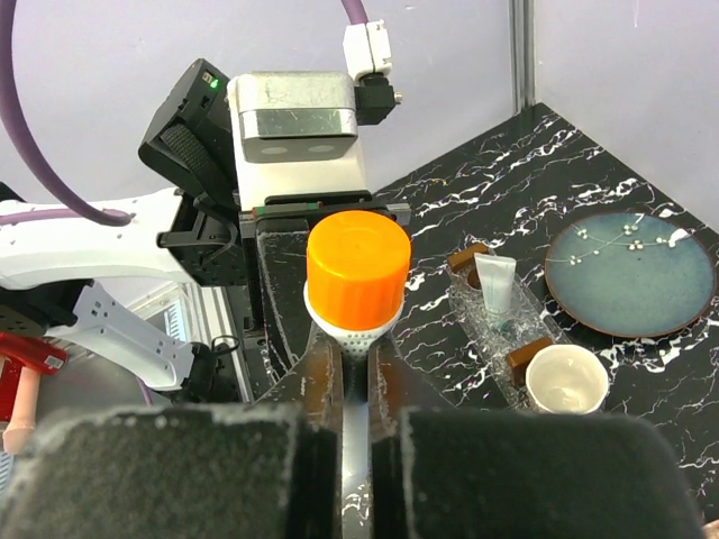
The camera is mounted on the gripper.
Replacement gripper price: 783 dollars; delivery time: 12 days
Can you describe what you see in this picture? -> Your gripper is holding something with a bright orange cap over a black marble-patterned surface with a blue-green plate, a white cup and a small tube on it, while a white robot arm stands to the left.
would the orange cap at column 357, row 267 be more than 0.57in across -> yep
So how far away from us is the item at column 494, row 281 in this picture (inches)? -> 21.5in or so.
If I drew a straight line from the orange cap at column 357, row 267 to the item at column 494, row 281, how long would it be (inches)? -> Somewhere around 18.5in.
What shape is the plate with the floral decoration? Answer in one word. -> Round
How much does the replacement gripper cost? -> 783 dollars
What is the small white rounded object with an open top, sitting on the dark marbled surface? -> A white cup
